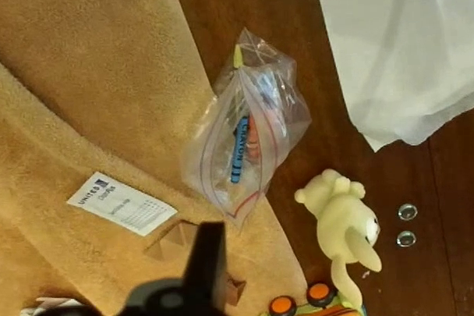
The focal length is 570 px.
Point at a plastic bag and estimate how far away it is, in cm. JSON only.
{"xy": [234, 131], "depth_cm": 46.0}
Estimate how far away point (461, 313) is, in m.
0.68
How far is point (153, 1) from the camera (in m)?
0.44
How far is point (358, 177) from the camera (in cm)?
55.7
